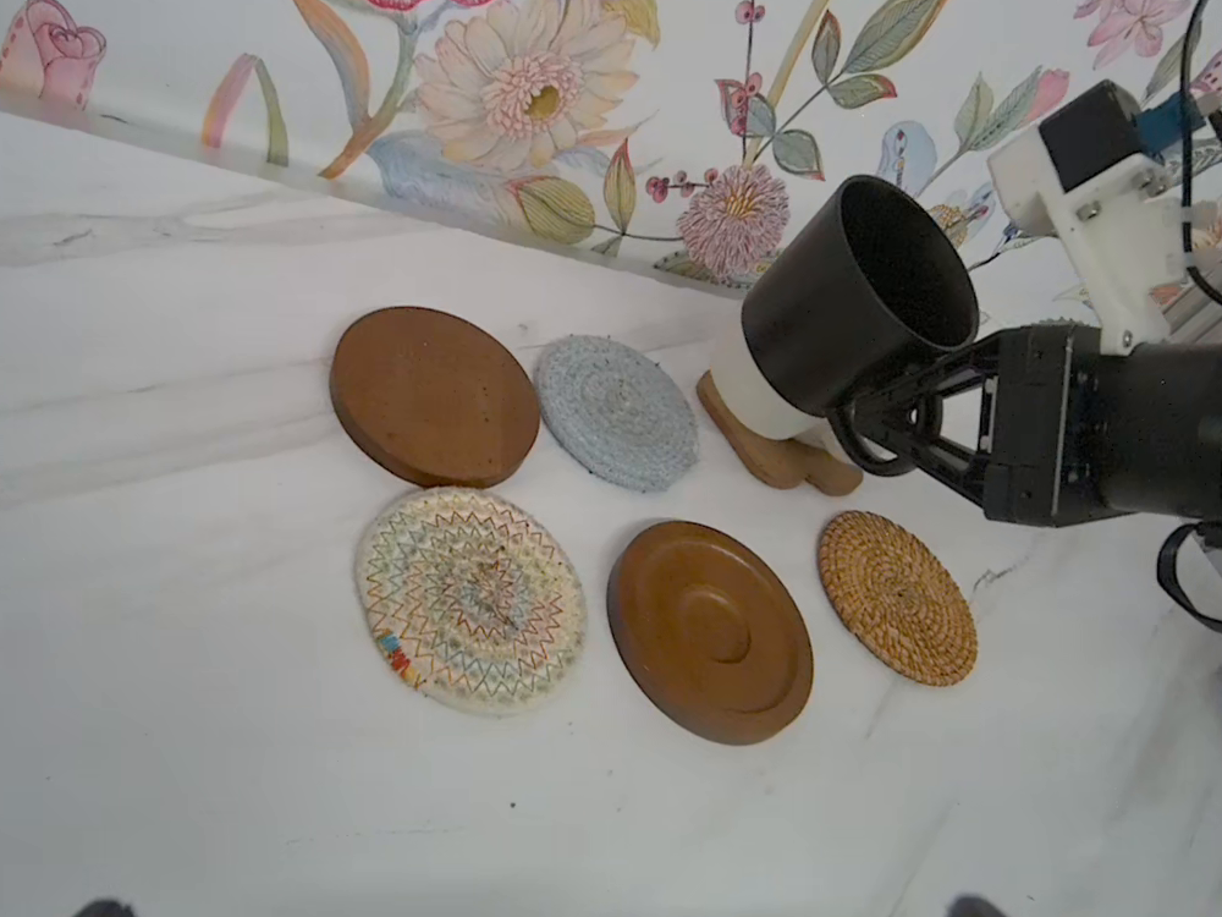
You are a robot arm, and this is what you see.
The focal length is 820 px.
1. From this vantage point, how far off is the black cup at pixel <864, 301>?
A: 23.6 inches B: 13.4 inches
B
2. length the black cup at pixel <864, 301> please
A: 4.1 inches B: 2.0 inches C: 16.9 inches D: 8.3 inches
A
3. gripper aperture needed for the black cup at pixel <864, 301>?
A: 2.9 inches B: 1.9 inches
A
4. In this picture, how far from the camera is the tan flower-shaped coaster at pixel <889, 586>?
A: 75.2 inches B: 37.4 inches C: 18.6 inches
C
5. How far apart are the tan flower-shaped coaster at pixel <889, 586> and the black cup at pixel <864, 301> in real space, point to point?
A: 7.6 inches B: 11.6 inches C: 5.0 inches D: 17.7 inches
A
